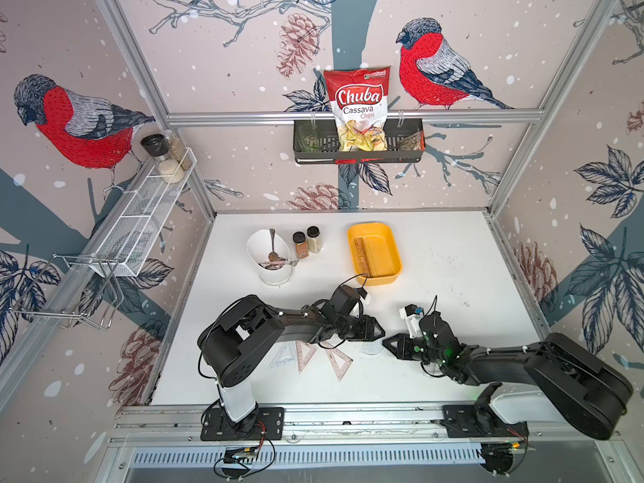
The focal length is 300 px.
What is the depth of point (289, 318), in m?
0.562
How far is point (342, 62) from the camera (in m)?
0.855
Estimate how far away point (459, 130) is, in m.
1.029
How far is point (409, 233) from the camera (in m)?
1.171
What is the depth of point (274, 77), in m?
0.883
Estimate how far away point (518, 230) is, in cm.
111.5
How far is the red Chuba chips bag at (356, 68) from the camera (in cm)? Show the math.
Edges: (323, 70), (390, 66)
Actual size ≈ 18.5 cm
Size in pixels = √((390 - 323)² + (70 - 66)²) = 67 px
Depth = focal length · actual size / size in pixels = 300 · 18.5 / 67 = 82.8 cm
